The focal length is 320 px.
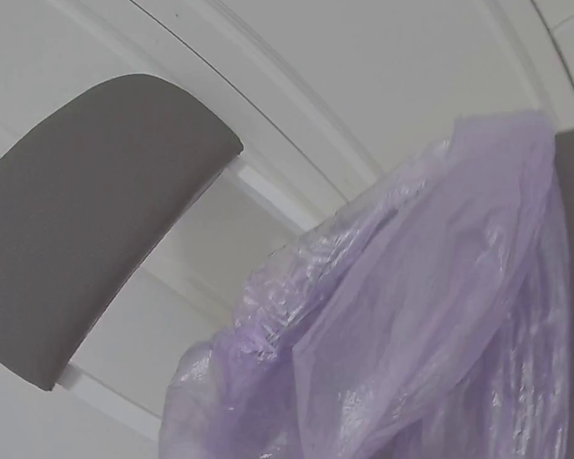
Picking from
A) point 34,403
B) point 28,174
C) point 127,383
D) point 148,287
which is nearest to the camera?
point 28,174

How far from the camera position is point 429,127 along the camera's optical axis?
45.8cm

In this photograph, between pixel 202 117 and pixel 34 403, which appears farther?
pixel 34 403

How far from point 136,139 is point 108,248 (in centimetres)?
13.5

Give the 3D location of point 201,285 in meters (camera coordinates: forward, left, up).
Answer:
(0.659, 0.179, -0.111)

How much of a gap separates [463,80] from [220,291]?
22.43 inches

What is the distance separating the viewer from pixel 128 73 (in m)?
0.46

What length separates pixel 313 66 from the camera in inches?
17.30

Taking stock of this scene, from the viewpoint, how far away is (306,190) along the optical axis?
533 mm

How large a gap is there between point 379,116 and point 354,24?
0.13 meters

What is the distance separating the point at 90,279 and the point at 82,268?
0.048 ft

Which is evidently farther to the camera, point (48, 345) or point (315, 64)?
point (315, 64)

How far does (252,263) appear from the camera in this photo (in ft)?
2.01

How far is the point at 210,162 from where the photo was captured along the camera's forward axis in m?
0.42

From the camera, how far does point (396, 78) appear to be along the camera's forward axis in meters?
0.43

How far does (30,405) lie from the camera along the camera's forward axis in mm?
478

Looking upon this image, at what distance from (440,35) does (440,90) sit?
7.6 cm

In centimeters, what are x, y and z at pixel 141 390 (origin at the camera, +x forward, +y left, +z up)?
(66.9, 35.5, -36.2)

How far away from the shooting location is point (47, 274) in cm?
28.3

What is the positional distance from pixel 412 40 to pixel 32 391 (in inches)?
34.77

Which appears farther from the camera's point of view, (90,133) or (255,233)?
(255,233)

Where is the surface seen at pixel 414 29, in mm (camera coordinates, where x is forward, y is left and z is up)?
(395, -160, 275)

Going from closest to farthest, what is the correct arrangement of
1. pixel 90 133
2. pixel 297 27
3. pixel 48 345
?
pixel 48 345 < pixel 90 133 < pixel 297 27
